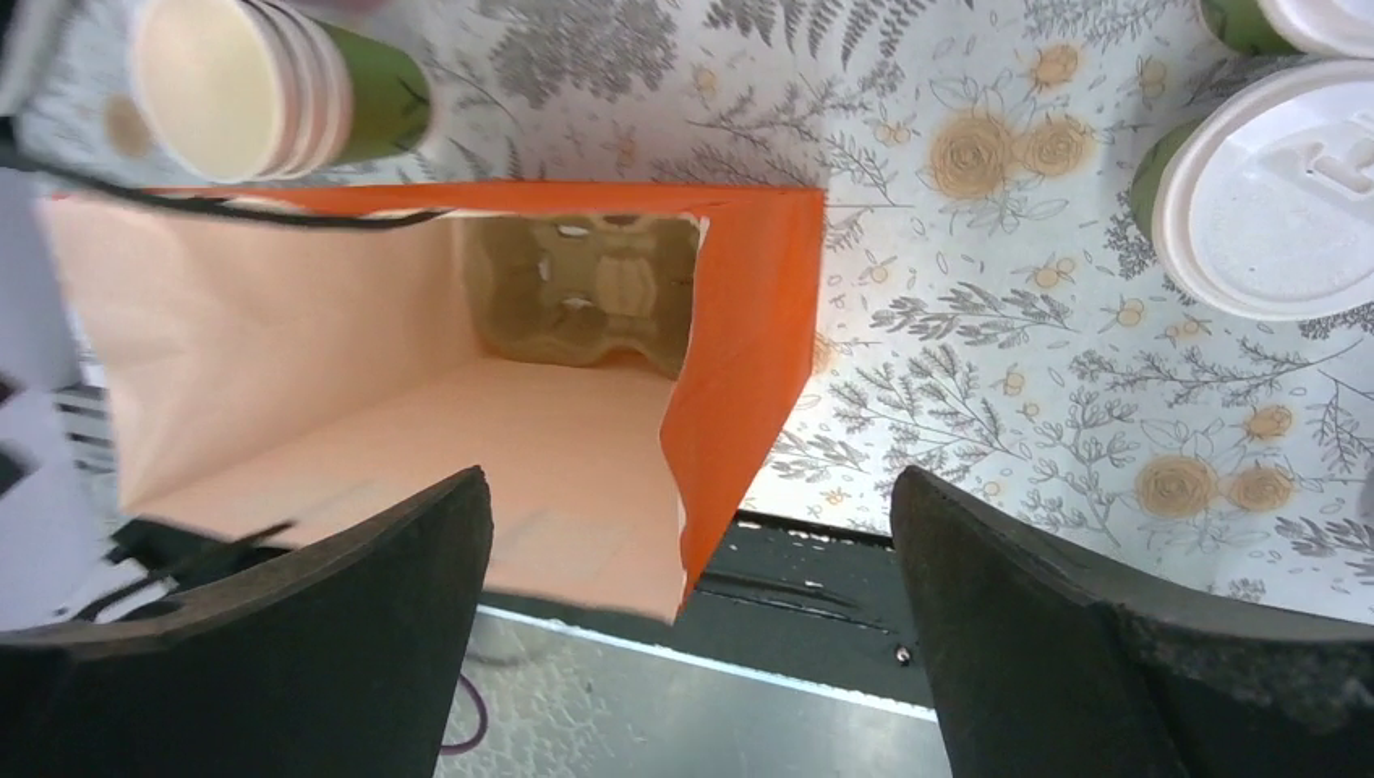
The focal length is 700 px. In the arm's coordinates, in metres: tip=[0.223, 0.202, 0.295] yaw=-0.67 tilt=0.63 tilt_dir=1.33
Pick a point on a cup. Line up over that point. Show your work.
Cup: pixel (1300, 33)
Going straight down, the gripper lands at: (841, 281)
Gap right in the picture: about 0.161 m
Gap up in the picture: about 0.107 m
Picture right, in the arm's axes = (cos(yaw), sin(yaw)) = (cos(-0.67), sin(-0.67)) = (0.784, -0.621)
Picture up, in the arm's axes = (-sin(yaw), cos(yaw)) = (0.621, 0.784)
Move = gap right * picture right + gap up * picture up = 0.161 * (0.784, -0.621) + 0.107 * (0.621, 0.784) = (0.193, -0.016) m
Target = tip + move = (0.223, 0.202) + (0.193, -0.016) = (0.416, 0.186) m
Length of the move = sqrt(0.193^2 + (-0.016)^2) = 0.194 m
Lined up before moving (within 0.02 m)? 0.194 >= 0.02, so no
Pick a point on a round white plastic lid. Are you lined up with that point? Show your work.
Round white plastic lid: pixel (1266, 187)
Going straight down, the gripper lands at: (841, 281)
Gap right in the picture: about 0.158 m
Gap up in the picture: about 0.056 m
Picture right, in the arm's axes = (cos(yaw), sin(yaw)) = (cos(-0.67), sin(-0.67)) = (0.784, -0.621)
Picture up, in the arm's axes = (-sin(yaw), cos(yaw)) = (0.621, 0.784)
Move = gap right * picture right + gap up * picture up = 0.158 * (0.784, -0.621) + 0.056 * (0.621, 0.784) = (0.159, -0.054) m
Target = tip + move = (0.223, 0.202) + (0.159, -0.054) = (0.382, 0.148) m
Length of the move = sqrt(0.159^2 + (-0.054)^2) = 0.168 m
Lined up (within 0.02 m)? 0.168 >= 0.02, so no
